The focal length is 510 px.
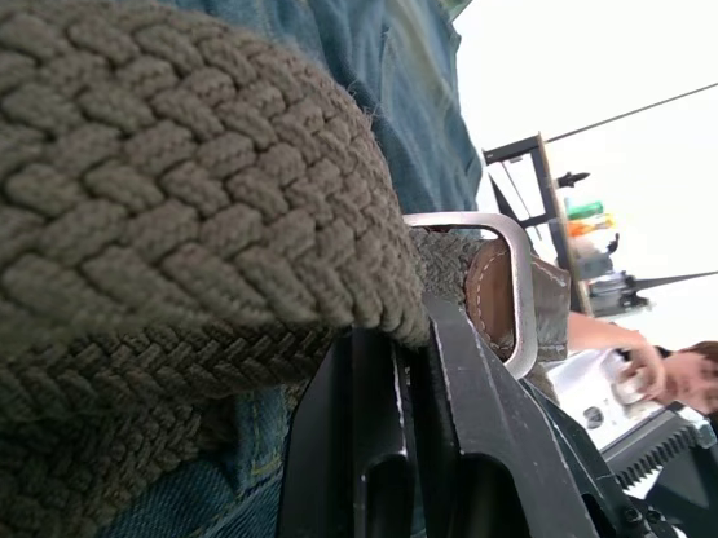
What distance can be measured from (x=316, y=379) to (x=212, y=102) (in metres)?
0.039

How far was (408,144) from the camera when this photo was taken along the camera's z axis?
0.957ft

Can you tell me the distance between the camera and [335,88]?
7.2 centimetres

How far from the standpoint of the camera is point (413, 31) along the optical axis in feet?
1.364

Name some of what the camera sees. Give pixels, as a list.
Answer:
- person (705, 378)

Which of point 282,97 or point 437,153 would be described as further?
point 437,153

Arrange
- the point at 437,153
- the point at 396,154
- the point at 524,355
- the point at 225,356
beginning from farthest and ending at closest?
the point at 437,153, the point at 396,154, the point at 524,355, the point at 225,356

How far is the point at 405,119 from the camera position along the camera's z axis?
0.305m

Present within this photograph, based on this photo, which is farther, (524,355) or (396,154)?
(396,154)

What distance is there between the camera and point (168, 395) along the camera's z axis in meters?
0.092

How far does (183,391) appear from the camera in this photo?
92 mm

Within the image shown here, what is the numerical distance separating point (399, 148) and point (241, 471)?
0.202 metres

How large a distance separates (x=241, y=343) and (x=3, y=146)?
0.050 m

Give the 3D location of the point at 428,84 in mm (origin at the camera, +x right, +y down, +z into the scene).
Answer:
(54, -143, 397)

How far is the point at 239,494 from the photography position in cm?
11.6

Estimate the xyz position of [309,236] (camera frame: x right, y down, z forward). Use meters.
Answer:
(-0.006, -0.004, 0.062)

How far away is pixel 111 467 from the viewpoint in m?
0.092

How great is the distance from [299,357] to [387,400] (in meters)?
0.034
